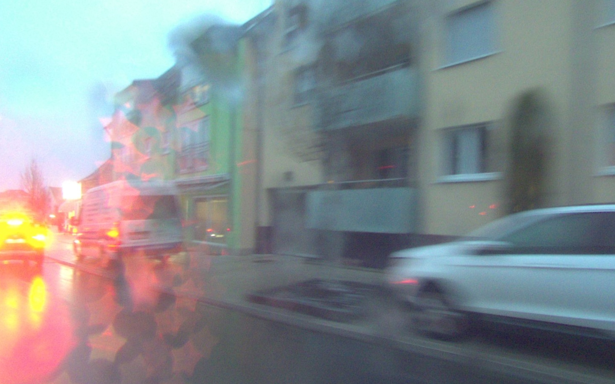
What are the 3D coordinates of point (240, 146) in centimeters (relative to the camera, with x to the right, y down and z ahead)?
(-245, -160, 1545)

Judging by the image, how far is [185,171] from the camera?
18.6 metres

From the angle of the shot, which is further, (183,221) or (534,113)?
(183,221)

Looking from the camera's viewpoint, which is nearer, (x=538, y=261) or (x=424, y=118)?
(x=538, y=261)

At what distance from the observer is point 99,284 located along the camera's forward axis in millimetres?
13252

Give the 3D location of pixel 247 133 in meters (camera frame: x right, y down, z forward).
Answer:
(-2.21, -2.10, 15.65)

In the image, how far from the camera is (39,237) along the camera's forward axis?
1377 centimetres

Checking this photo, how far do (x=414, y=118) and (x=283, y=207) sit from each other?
6.94 meters

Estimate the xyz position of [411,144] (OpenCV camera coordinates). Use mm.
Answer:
(3168, -1412, 12886)

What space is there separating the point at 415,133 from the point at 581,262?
23.0 ft

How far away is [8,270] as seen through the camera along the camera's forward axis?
43.2 feet

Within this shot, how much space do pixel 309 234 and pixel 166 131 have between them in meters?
10.7

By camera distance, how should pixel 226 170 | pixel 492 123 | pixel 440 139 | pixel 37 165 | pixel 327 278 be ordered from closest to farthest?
pixel 492 123 < pixel 440 139 < pixel 327 278 < pixel 226 170 < pixel 37 165

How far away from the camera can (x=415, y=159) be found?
1081 cm

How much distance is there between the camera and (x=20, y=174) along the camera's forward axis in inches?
1476

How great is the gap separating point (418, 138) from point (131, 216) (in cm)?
859

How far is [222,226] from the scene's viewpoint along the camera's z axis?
1607cm

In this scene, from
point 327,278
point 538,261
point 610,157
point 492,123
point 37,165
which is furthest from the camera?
point 37,165

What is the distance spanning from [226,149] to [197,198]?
125 inches

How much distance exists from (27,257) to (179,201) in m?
5.24

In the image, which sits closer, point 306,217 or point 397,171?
point 397,171

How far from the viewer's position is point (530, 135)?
8.07m

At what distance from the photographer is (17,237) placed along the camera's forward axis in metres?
13.3
